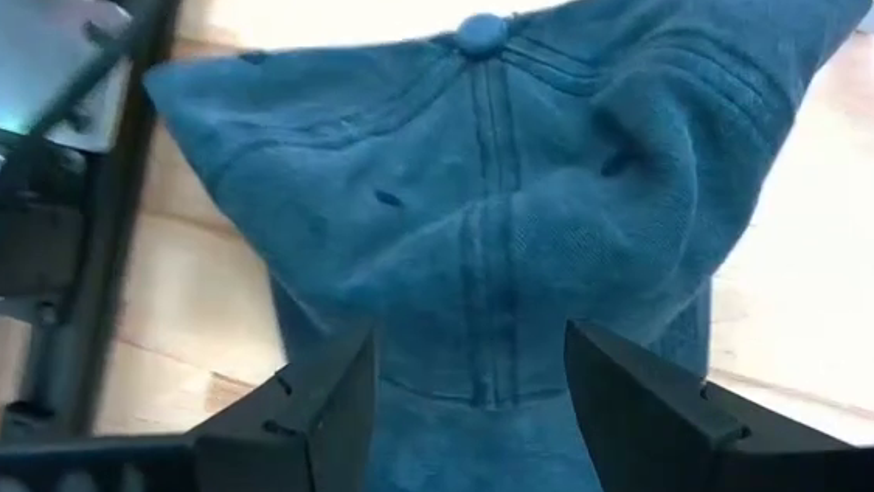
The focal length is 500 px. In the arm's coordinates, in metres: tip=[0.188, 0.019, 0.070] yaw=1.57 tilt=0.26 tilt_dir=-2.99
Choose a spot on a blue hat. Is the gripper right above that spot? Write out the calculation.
Blue hat: pixel (520, 232)
Spot straight below the gripper: (473, 313)
Offset right in the picture: about 0.012 m
Offset up in the picture: about 0.021 m
Picture right, in the arm's axes = (cos(yaw), sin(yaw)) = (cos(1.57), sin(1.57)) = (0.001, 1.000)
Picture up, in the arm's axes = (-sin(yaw), cos(yaw)) = (-1.000, 0.001)
Move = offset right * picture right + offset up * picture up = 0.012 * (0.001, 1.000) + 0.021 * (-1.000, 0.001) = (-0.021, 0.012) m
New position = tip + move = (0.188, 0.019) + (-0.021, 0.012) = (0.167, 0.031) m
Length of the move = sqrt((-0.021)^2 + 0.012^2) = 0.024 m
Lined up (within 0.02 m)? 0.024 >= 0.02, so no
